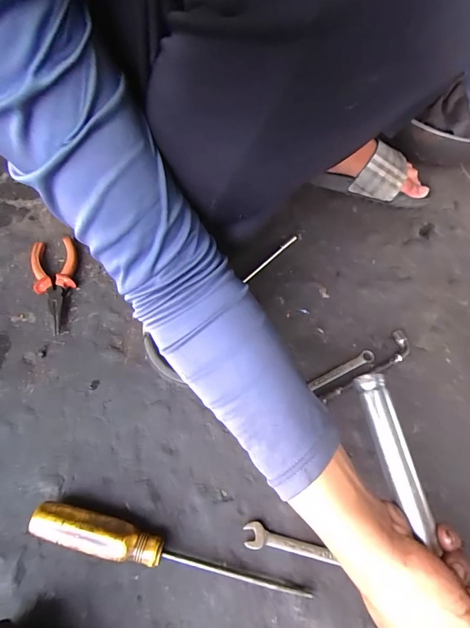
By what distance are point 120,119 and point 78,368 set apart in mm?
291

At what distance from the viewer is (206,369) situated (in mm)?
251

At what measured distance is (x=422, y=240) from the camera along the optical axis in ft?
1.799

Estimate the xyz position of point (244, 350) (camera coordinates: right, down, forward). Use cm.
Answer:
(0.7, 2.7, 25.2)

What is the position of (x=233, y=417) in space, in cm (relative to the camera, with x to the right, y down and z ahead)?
(-0.1, 7.7, 25.0)

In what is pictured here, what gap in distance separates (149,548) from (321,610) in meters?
0.157

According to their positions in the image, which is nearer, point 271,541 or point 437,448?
point 271,541

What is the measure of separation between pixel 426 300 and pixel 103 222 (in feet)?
1.471

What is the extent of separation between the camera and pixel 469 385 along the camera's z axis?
1.364 feet

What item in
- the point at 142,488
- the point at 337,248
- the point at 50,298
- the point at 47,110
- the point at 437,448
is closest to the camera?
the point at 47,110

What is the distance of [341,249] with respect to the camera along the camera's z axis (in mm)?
534

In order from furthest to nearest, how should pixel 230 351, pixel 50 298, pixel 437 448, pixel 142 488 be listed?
pixel 50 298 > pixel 437 448 > pixel 142 488 > pixel 230 351

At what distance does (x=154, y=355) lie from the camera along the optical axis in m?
0.381

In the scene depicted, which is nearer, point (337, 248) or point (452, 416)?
point (452, 416)

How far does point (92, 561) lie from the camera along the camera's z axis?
298mm

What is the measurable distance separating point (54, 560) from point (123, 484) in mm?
78

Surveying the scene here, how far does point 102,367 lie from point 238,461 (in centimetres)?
18.9

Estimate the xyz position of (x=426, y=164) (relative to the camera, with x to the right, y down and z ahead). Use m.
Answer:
(0.357, -0.279, 0.630)

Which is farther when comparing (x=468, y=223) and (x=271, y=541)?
(x=468, y=223)

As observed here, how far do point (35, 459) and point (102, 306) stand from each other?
0.636 feet

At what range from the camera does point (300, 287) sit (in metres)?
0.481

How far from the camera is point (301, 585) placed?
29.4 cm

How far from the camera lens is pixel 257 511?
12.84 inches
